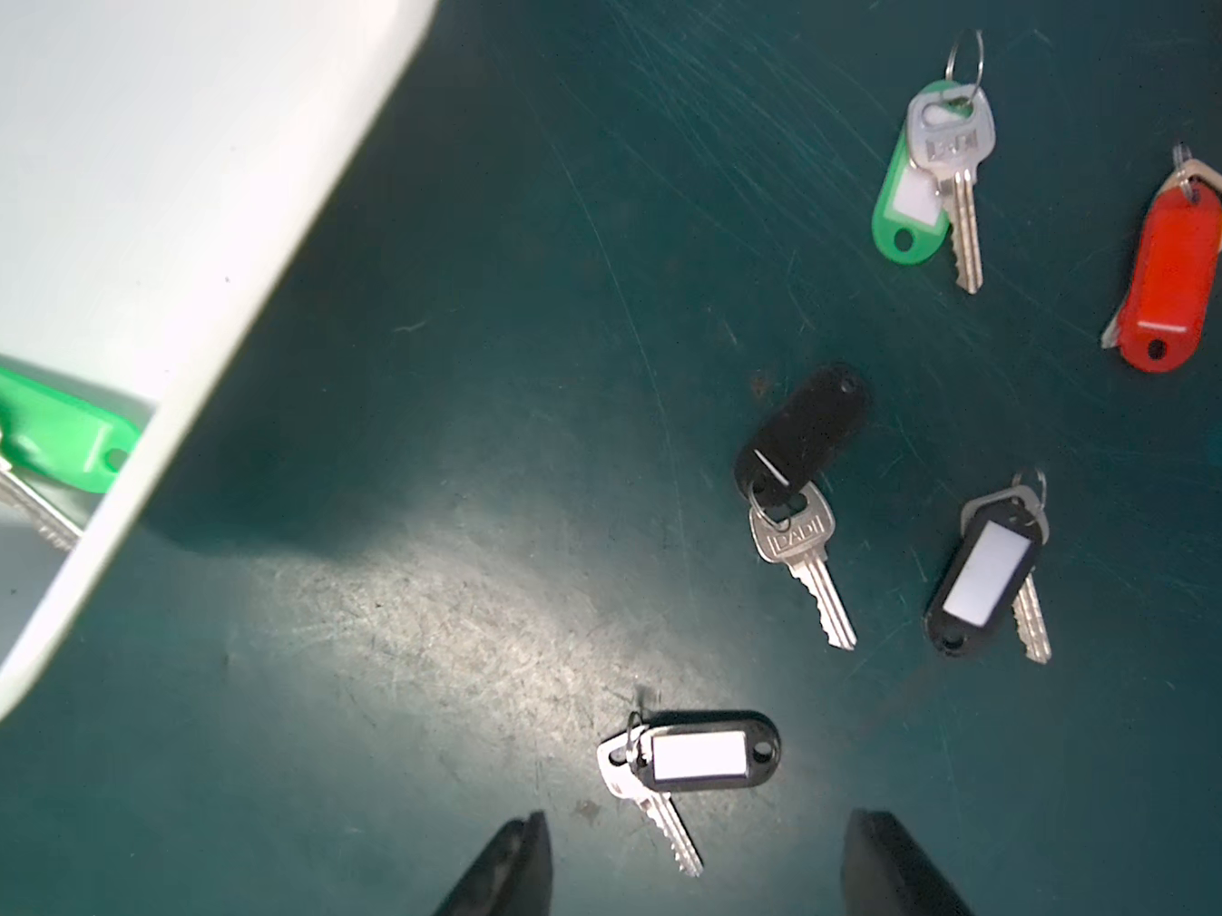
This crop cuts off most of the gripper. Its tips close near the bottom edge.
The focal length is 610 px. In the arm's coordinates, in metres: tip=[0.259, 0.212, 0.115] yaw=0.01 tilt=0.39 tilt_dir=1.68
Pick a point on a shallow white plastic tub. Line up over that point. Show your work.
Shallow white plastic tub: at (52, 141)
Going straight down, the gripper lands at: (711, 673)
Gap right in the image: about -0.187 m
Gap up in the image: about 0.147 m
Image right, in the arm's axes = (cos(yaw), sin(yaw)) = (cos(0.01), sin(0.01)) = (1.000, 0.010)
Image up, in the arm's axes = (-sin(yaw), cos(yaw)) = (-0.010, 1.000)
Move = gap right * image right + gap up * image up = -0.187 * (1.000, 0.010) + 0.147 * (-0.010, 1.000) = (-0.188, 0.145) m
Target = tip + move = (0.259, 0.212) + (-0.188, 0.145) = (0.071, 0.357) m
Length of the move = sqrt((-0.188)^2 + 0.145^2) = 0.237 m
Lined up to begin with (within 0.02 m)? 0.237 >= 0.02, so no
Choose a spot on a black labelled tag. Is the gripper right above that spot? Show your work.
Black labelled tag: at (700, 758)
Going straight down, the gripper lands at: (711, 673)
Gap right in the image: about -0.003 m
Gap up in the image: about -0.026 m
Image right, in the arm's axes = (cos(yaw), sin(yaw)) = (cos(0.01), sin(0.01)) = (1.000, 0.010)
Image up, in the arm's axes = (-sin(yaw), cos(yaw)) = (-0.010, 1.000)
Move = gap right * image right + gap up * image up = -0.003 * (1.000, 0.010) + (-0.026) * (-0.010, 1.000) = (-0.003, -0.026) m
Target = tip + move = (0.259, 0.212) + (-0.003, -0.026) = (0.256, 0.186) m
Length of the move = sqrt((-0.003)^2 + (-0.026)^2) = 0.026 m
Lined up (within 0.02 m)? 0.026 >= 0.02, so no
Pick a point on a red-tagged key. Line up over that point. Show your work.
Red-tagged key: at (1172, 273)
Going straight down, the gripper lands at: (711, 673)
Gap right in the image: about 0.132 m
Gap up in the image: about 0.115 m
Image right, in the arm's axes = (cos(yaw), sin(yaw)) = (cos(0.01), sin(0.01)) = (1.000, 0.010)
Image up, in the arm's axes = (-sin(yaw), cos(yaw)) = (-0.010, 1.000)
Move = gap right * image right + gap up * image up = 0.132 * (1.000, 0.010) + 0.115 * (-0.010, 1.000) = (0.131, 0.116) m
Target = tip + move = (0.259, 0.212) + (0.131, 0.116) = (0.390, 0.328) m
Length of the move = sqrt(0.131^2 + 0.116^2) = 0.175 m
Lined up to begin with (within 0.02 m)? 0.175 >= 0.02, so no
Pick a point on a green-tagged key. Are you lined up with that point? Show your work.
Green-tagged key: at (923, 185)
Going straight down, the gripper lands at: (711, 673)
Gap right in the image: about 0.061 m
Gap up in the image: about 0.140 m
Image right, in the arm's axes = (cos(yaw), sin(yaw)) = (cos(0.01), sin(0.01)) = (1.000, 0.010)
Image up, in the arm's axes = (-sin(yaw), cos(yaw)) = (-0.010, 1.000)
Move = gap right * image right + gap up * image up = 0.061 * (1.000, 0.010) + 0.140 * (-0.010, 1.000) = (0.060, 0.141) m
Target = tip + move = (0.259, 0.212) + (0.060, 0.141) = (0.319, 0.353) m
Length of the move = sqrt(0.060^2 + 0.141^2) = 0.153 m
Lined up (within 0.02 m)? 0.153 >= 0.02, so no
